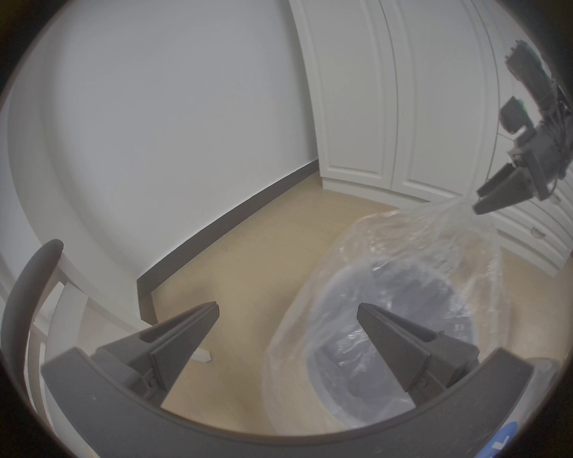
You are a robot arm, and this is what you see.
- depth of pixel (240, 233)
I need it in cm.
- 73.9 centimeters.
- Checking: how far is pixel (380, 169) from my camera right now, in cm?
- 61.3 centimeters.
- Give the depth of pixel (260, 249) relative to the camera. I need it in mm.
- 628 millimeters.
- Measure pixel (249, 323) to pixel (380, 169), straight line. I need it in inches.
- 31.4 inches.
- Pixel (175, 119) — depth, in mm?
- 417 millimeters.
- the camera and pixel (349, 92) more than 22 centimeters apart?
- Yes.
